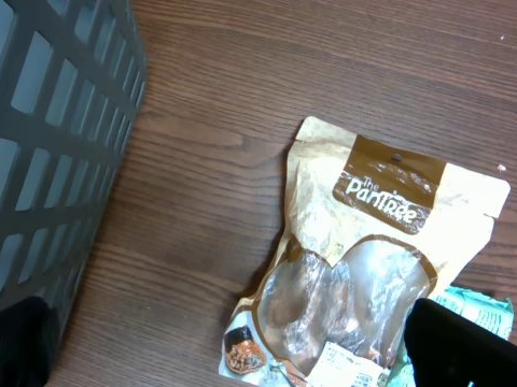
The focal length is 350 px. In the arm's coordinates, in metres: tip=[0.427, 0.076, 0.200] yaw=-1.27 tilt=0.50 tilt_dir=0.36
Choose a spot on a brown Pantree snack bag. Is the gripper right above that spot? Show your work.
Brown Pantree snack bag: pixel (392, 211)
Spot straight below the gripper: (226, 244)
Offset right in the picture ≈ 0.126 m
Offset up in the picture ≈ 0.030 m
Picture right, in the arm's axes = (cos(yaw), sin(yaw)) = (cos(-1.27), sin(-1.27)) = (0.296, -0.955)
Picture up, in the arm's axes = (-sin(yaw), cos(yaw)) = (0.955, 0.296)
Move = offset right × picture right + offset up × picture up = 0.126 × (0.296, -0.955) + 0.030 × (0.955, 0.296) = (0.066, -0.111) m
Target = tip + move = (0.427, 0.076) + (0.066, -0.111) = (0.493, -0.035) m
Distance to move = √(0.066² + (-0.111)²) = 0.129 m
Lined up (within 0.02 m)? 0.129 ≥ 0.02, so no
